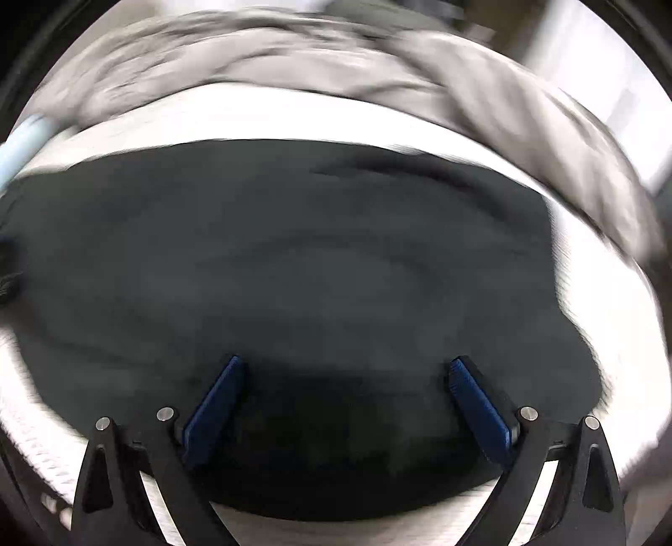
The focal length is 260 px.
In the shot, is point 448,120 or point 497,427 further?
point 448,120

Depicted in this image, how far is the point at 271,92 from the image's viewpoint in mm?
381

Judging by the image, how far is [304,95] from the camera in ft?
1.24

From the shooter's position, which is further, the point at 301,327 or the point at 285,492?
the point at 301,327

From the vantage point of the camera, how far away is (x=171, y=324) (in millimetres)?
132

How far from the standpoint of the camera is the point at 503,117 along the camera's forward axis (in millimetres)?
301

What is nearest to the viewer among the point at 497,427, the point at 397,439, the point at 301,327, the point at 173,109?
the point at 497,427

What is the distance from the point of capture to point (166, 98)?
37.0 cm

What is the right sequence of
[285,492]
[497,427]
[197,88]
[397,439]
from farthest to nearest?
[197,88] > [397,439] > [285,492] > [497,427]

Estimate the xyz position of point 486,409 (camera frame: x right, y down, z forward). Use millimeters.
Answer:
(53, 46, 76)

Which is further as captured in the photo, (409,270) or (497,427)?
(409,270)

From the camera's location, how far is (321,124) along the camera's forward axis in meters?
0.30

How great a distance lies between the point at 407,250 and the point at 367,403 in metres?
0.10

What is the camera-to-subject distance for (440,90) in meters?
0.35

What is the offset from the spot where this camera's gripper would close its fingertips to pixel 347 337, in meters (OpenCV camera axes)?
(0.001, -0.007, 0.011)

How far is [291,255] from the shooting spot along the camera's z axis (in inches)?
6.43

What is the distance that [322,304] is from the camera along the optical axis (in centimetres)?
14.9

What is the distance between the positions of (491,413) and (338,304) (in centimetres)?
10.1

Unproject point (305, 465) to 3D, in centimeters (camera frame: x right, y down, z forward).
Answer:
(-1.8, 8.7, 10.1)

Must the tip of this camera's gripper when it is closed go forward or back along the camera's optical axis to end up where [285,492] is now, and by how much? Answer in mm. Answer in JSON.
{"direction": "back", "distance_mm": 41}

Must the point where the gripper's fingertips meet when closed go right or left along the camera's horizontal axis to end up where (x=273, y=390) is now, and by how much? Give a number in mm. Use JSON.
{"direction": "left", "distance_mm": 36}

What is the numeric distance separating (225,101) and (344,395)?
487mm

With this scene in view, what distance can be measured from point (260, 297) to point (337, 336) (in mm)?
51

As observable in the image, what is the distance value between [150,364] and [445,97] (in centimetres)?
53.8

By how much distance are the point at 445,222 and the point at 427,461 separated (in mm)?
161

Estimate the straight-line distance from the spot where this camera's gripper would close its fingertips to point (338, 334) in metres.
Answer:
0.01

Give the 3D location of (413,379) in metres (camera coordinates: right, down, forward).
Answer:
(0.038, 0.052, 0.129)
